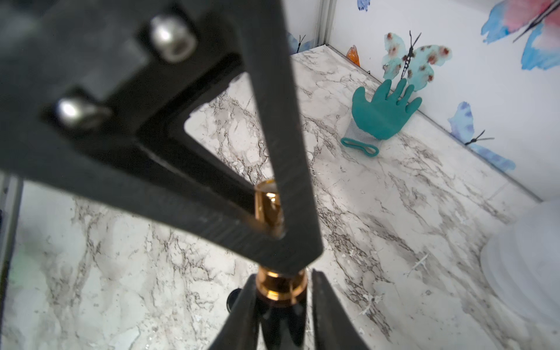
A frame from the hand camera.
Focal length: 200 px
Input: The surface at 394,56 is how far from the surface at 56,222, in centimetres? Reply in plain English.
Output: The straight-line distance between the surface at 56,222 and the surface at 394,56 is 68.8 cm.
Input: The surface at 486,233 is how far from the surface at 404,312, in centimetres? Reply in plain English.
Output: The straight-line distance between the surface at 404,312 and the surface at 486,233 is 17.4 cm.
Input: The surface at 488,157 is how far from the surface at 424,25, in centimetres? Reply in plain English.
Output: The straight-line distance between the surface at 424,25 and the surface at 488,157 is 26.7 cm.
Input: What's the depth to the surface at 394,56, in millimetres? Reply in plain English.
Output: The surface at 394,56 is at a depth of 452 mm.
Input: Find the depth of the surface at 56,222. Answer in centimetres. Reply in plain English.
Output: From the viewpoint of this photo, the surface at 56,222 is 28.2 cm away.
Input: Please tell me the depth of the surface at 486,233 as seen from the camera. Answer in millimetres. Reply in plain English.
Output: From the viewpoint of this photo, the surface at 486,233 is 280 mm away.
